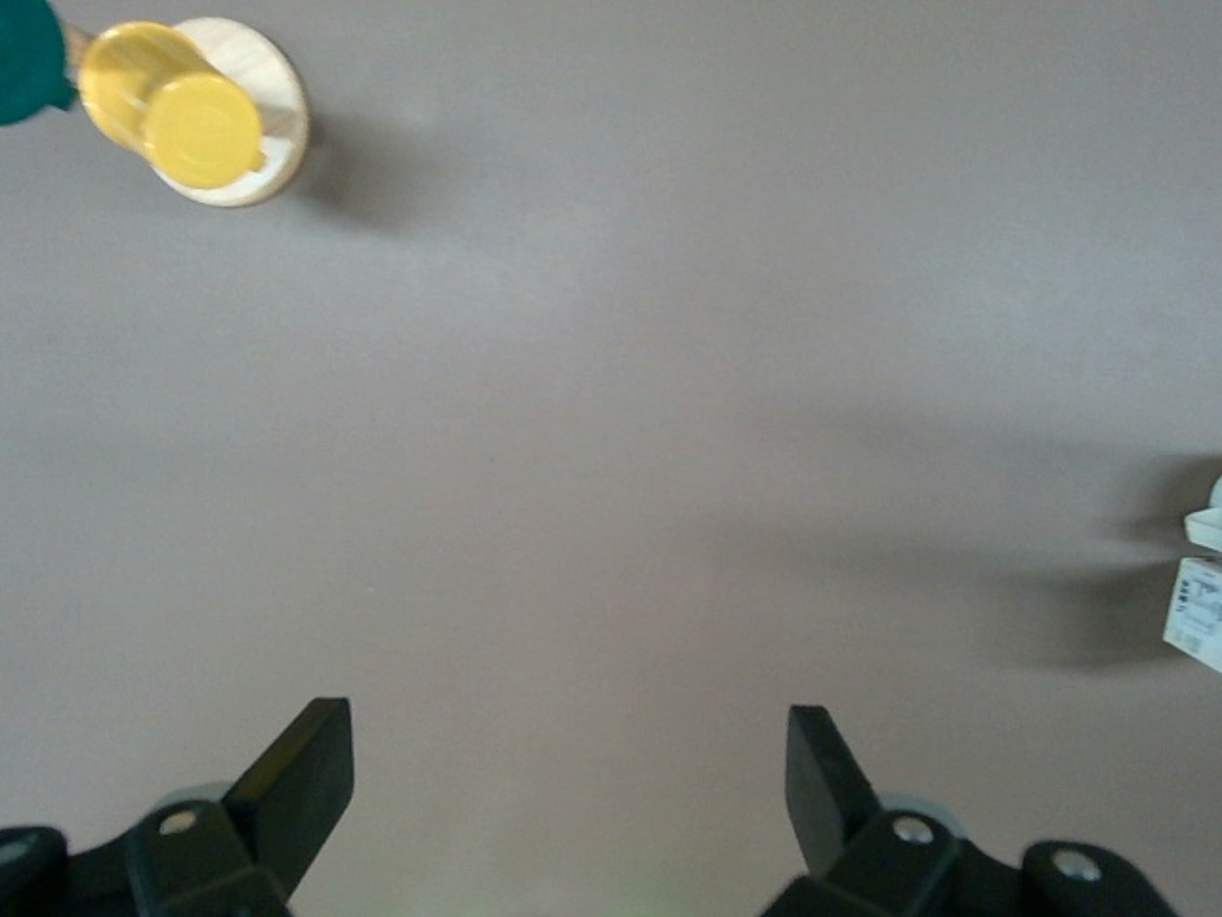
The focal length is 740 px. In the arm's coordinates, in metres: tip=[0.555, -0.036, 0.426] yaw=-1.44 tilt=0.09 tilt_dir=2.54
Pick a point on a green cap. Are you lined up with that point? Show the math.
Green cap: at (35, 85)
Going straight down, the gripper lands at: (638, 459)
Offset right in the image ≈ -0.244 m
Offset up in the image ≈ 0.205 m
Image right, in the arm's axes = (cos(yaw), sin(yaw)) = (cos(-1.44), sin(-1.44)) = (0.130, -0.991)
Image up, in the arm's axes = (-sin(yaw), cos(yaw)) = (0.991, 0.130)
Move = offset right × image right + offset up × image up = -0.244 × (0.130, -0.991) + 0.205 × (0.991, 0.130) = (0.171, 0.268) m
Goal = tip + move = (0.555, -0.036) + (0.171, 0.268) = (0.726, 0.232) m
Distance to move = √(0.171² + 0.268²) = 0.318 m
Lined up (within 0.02 m)? 0.318 ≥ 0.02, so no
